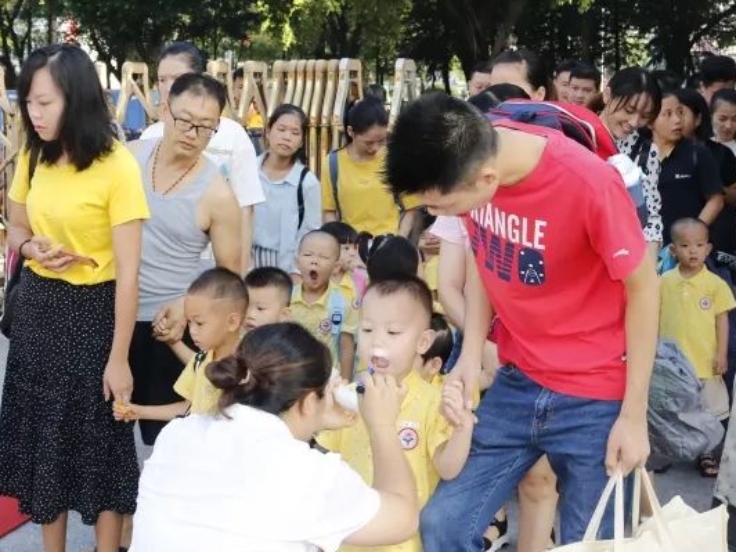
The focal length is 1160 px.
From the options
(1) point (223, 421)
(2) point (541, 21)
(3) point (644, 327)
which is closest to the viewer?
(1) point (223, 421)

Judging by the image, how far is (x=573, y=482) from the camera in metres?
2.83

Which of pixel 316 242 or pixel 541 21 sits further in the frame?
pixel 541 21

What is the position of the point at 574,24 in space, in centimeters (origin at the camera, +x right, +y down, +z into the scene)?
(453, -555, 2573)

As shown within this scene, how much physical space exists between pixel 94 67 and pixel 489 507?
163cm

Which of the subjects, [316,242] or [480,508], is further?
[316,242]

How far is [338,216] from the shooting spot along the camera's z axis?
579 cm

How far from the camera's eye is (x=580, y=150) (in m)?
2.58

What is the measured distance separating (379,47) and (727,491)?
2378 centimetres

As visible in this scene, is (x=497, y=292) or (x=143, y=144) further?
(x=143, y=144)

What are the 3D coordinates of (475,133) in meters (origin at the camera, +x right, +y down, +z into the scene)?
(0.21, -0.29, 2.34)

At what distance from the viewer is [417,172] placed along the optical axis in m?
2.30

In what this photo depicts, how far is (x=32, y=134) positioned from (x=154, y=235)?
0.53 m

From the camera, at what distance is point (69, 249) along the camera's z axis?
3419 millimetres

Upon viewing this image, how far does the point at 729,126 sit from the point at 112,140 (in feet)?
13.6

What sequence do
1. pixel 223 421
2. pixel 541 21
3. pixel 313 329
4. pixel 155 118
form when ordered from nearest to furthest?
pixel 223 421 → pixel 313 329 → pixel 155 118 → pixel 541 21

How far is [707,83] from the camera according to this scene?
22.1ft

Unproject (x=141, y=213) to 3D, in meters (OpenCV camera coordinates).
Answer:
(-0.66, -0.18, 3.34)

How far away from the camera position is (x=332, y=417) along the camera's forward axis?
232 cm

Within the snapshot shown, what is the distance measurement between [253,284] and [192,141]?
0.56m

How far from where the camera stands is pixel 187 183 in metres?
3.72

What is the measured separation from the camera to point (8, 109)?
27.5ft

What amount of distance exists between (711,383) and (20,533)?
3.12m
